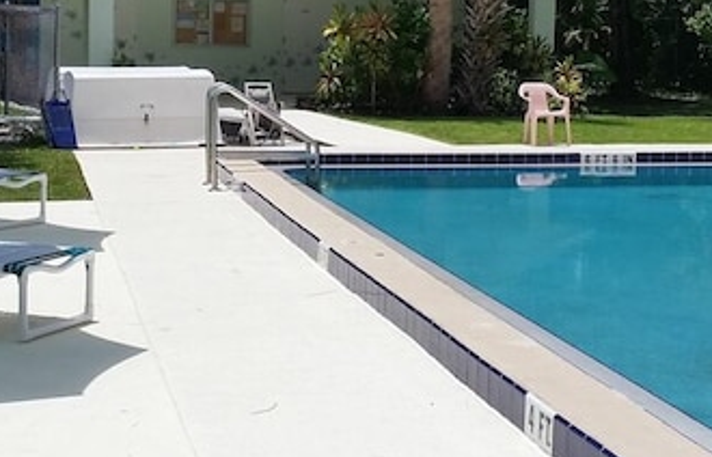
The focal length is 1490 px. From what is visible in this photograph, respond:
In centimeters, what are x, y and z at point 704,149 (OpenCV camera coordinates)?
(422, -95, 1797)

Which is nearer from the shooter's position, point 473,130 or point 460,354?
point 460,354

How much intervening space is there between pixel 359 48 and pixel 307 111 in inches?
53.1

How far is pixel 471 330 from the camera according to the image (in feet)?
23.2

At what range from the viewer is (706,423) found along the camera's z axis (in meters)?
6.92

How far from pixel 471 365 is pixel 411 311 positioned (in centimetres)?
105

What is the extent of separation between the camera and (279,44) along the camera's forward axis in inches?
1090

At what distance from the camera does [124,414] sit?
596 centimetres

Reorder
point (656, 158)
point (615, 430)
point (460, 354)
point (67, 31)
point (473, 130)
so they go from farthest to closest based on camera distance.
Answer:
point (67, 31) > point (473, 130) > point (656, 158) > point (460, 354) > point (615, 430)

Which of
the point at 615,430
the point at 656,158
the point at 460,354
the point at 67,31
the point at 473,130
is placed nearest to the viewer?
the point at 615,430

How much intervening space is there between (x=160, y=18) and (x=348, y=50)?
4807 mm

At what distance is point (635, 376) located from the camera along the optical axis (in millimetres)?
7781

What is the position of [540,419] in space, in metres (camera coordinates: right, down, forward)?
(0.70, 0.73, 5.71)

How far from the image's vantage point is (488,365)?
251 inches

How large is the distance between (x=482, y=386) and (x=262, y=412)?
1002 millimetres

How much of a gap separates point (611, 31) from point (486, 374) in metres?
26.1

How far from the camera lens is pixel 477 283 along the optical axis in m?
10.4

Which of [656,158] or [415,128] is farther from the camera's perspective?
[415,128]

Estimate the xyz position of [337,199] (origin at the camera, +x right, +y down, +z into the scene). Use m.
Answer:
(-0.18, -0.29, 14.85)

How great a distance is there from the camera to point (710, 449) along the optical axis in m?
5.36

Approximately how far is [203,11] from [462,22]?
4749 mm

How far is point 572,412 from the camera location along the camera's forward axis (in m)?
5.58
